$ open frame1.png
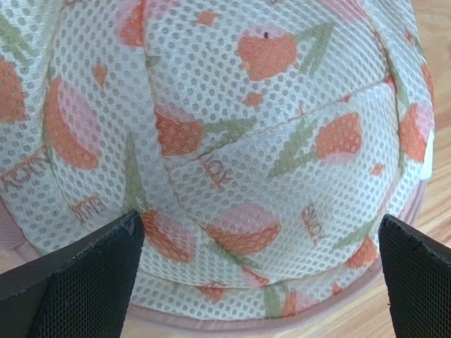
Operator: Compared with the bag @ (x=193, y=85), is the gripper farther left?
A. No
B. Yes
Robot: A.
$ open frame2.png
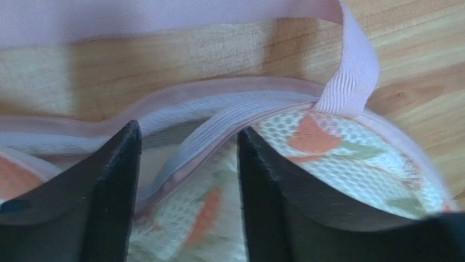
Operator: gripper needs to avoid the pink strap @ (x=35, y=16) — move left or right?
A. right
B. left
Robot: A.
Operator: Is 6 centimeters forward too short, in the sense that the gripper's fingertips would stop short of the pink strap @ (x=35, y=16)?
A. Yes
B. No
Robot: B.
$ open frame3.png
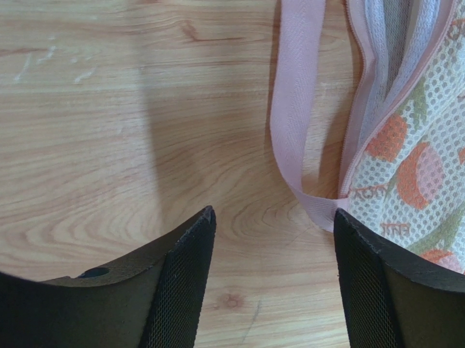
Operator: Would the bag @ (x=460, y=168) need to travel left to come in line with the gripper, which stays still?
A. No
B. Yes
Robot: B.
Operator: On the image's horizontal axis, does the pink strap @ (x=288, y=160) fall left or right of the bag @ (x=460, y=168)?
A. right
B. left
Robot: B.
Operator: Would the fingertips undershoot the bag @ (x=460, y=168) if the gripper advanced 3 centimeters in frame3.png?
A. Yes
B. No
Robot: B.
